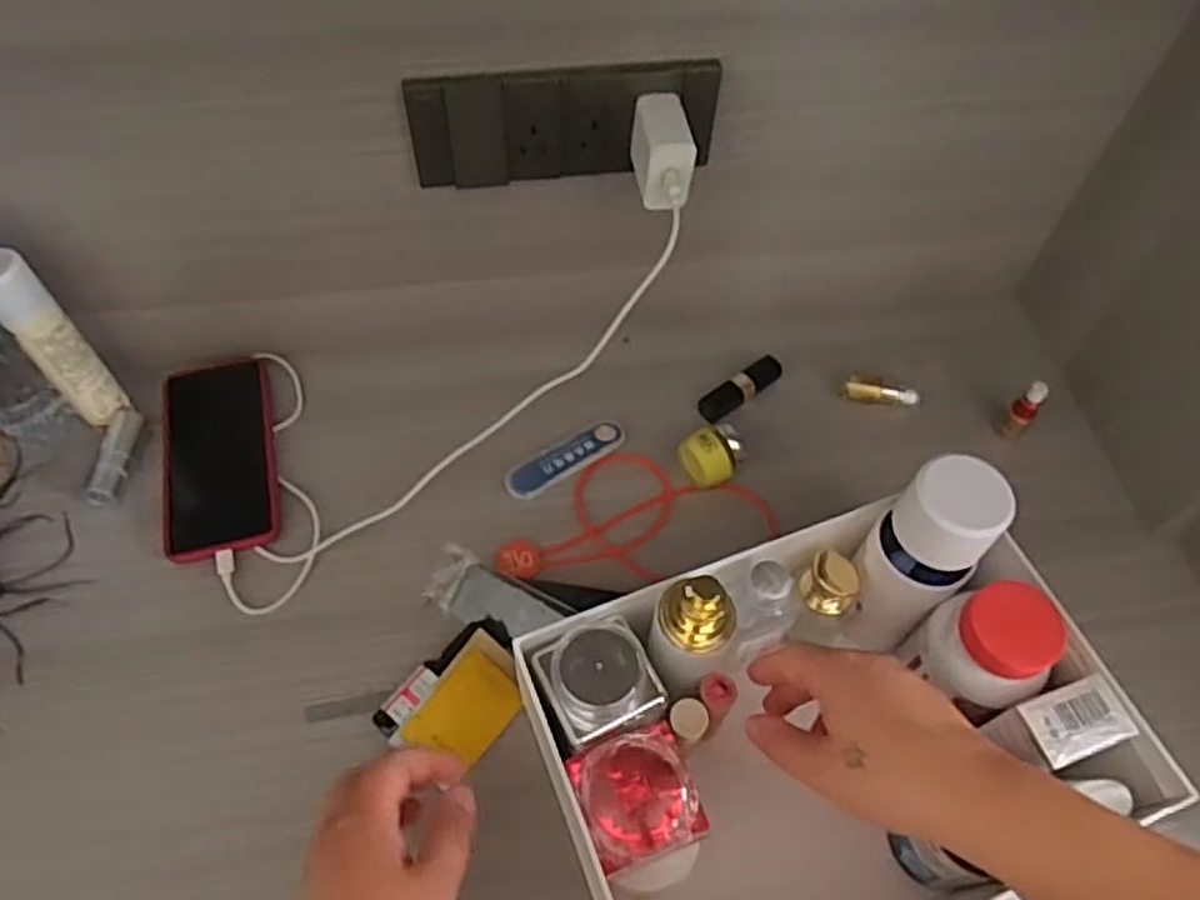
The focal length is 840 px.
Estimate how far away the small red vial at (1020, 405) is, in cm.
64.2
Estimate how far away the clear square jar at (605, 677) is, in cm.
45.2
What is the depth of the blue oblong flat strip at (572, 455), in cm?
63.8
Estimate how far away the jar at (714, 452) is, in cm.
62.7
